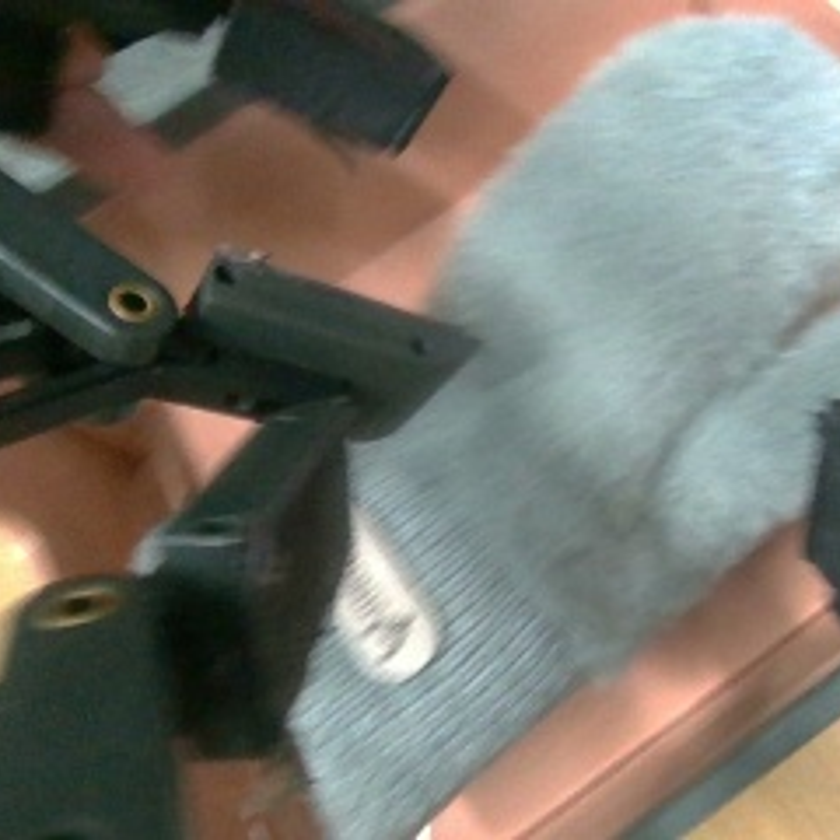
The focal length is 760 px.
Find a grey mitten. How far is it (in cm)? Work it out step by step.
Position in the image: (603, 463)
Edges: (448, 265), (704, 589)
Size in the image = √((704 − 448)² + (589 − 265)²) = 413 px
Actual size ≈ 9.2 cm
Distance from the camera = focal length × actual size / size in the image = 760 × 9.2 / 413 = 16.9 cm
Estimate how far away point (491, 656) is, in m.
0.151
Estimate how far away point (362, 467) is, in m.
0.166
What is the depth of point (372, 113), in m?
0.152
